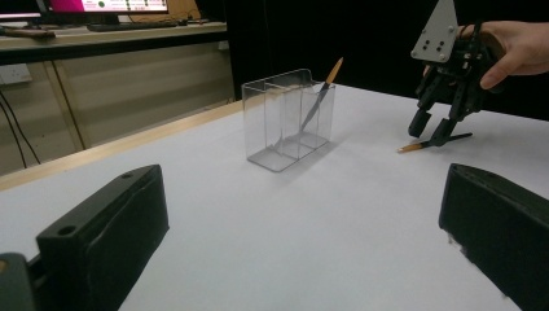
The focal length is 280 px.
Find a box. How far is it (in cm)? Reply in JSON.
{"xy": [289, 100], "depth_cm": 31.7}
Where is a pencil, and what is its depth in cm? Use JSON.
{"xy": [424, 145], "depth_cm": 40.5}
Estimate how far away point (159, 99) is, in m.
1.639
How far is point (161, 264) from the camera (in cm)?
22.7
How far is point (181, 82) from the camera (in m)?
1.727
